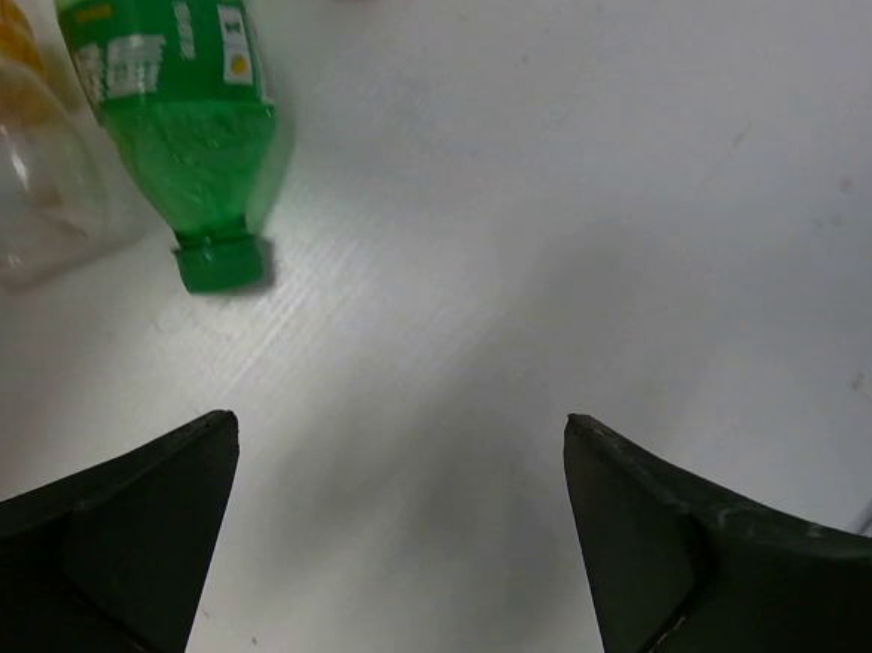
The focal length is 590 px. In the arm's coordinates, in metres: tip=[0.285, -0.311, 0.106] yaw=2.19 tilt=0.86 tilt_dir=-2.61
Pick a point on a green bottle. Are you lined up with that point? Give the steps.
Green bottle: at (170, 69)
Going straight down, the gripper lands at: (384, 395)
Error right in the picture: about -0.067 m
Error up in the picture: about 0.106 m
Picture right, in the arm's axes = (cos(yaw), sin(yaw)) = (cos(2.19), sin(2.19)) = (-0.580, 0.814)
Picture up, in the arm's axes = (-sin(yaw), cos(yaw)) = (-0.814, -0.580)
Move = error right * picture right + error up * picture up = -0.067 * (-0.580, 0.814) + 0.106 * (-0.814, -0.580) = (-0.047, -0.116) m
New position = tip + move = (0.285, -0.311) + (-0.047, -0.116) = (0.238, -0.427) m
Distance to move = sqrt((-0.047)^2 + (-0.116)^2) = 0.125 m
Lined up (within 0.02 m)? 0.125 >= 0.02, so no
